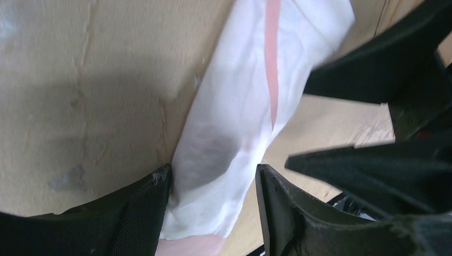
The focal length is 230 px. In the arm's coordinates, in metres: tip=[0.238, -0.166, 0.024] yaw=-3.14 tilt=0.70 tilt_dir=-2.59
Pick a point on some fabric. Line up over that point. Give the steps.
Fabric: pixel (283, 34)
Spot straight below the gripper: (208, 161)
Error right in the image ≈ 0.062 m
Error up in the image ≈ 0.077 m
Image right, in the arm's axes = (cos(yaw), sin(yaw)) = (cos(-3.14), sin(-3.14)) = (-1.000, -0.002)
Image up, in the arm's axes = (-sin(yaw), cos(yaw)) = (0.002, -1.000)
Move = error right · image right + error up · image up = 0.062 · (-1.000, -0.002) + 0.077 · (0.002, -1.000) = (-0.062, -0.077) m
New position = tip + move = (0.238, -0.166) + (-0.062, -0.077) = (0.176, -0.243) m
Distance to move = √((-0.062)² + (-0.077)²) = 0.099 m
Lined up to begin with (within 0.02 m)? 0.099 ≥ 0.02, so no
